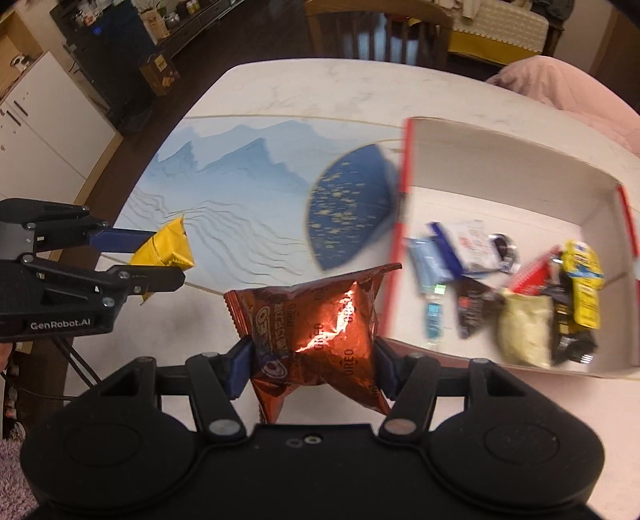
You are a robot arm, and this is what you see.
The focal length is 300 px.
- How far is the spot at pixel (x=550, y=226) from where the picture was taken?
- 294 millimeters.
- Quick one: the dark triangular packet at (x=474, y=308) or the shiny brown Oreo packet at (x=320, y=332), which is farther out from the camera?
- The dark triangular packet.
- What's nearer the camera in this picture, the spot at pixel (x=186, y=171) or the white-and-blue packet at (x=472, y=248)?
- The white-and-blue packet at (x=472, y=248).
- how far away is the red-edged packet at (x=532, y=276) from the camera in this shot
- 261 millimeters.
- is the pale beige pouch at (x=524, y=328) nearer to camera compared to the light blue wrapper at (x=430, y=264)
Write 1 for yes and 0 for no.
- 1
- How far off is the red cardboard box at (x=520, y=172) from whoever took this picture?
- 260 millimeters.
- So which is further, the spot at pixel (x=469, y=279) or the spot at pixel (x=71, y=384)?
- The spot at pixel (x=71, y=384).
